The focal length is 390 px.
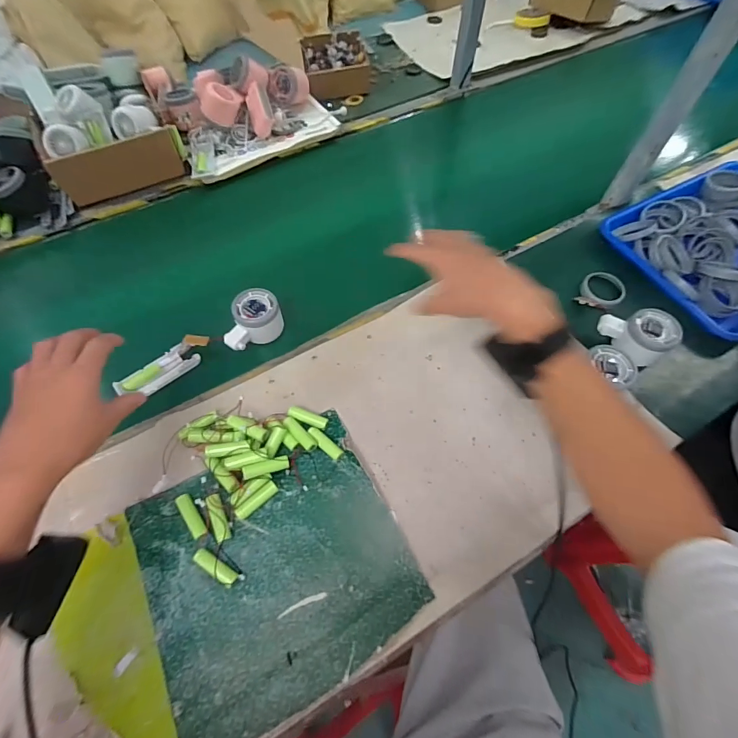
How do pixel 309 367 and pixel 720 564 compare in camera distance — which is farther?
pixel 309 367

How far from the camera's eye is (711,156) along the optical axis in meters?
0.70

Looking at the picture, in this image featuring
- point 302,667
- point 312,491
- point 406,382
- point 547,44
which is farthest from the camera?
point 547,44

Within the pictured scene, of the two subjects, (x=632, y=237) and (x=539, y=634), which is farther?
(x=539, y=634)

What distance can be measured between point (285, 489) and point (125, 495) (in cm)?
18.2

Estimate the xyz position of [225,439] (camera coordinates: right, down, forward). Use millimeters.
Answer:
(-163, 80, 440)

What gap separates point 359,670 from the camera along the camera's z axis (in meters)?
0.35

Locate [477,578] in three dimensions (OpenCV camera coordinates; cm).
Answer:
(10.8, 20.8, 38.4)

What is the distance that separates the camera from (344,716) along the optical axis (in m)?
0.78

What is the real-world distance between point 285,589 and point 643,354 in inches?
20.05

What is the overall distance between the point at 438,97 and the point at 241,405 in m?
0.76

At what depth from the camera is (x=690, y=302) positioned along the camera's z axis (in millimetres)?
512

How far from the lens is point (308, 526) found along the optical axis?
412mm

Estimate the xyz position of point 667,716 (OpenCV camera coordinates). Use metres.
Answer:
(0.182, 0.212, 0.236)

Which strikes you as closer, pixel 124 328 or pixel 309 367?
pixel 309 367

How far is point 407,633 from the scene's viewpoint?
14.41 inches

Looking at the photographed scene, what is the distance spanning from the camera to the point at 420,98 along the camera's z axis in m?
0.82

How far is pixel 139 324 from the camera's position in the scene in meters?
0.75

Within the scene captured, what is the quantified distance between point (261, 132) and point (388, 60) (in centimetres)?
37.8

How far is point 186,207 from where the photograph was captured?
0.71 meters

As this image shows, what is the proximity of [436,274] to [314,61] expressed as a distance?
29.50 inches

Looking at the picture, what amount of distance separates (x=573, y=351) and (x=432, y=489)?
213 mm

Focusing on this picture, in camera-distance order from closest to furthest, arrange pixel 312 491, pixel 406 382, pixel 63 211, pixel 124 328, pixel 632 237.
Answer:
pixel 312 491
pixel 406 382
pixel 632 237
pixel 63 211
pixel 124 328
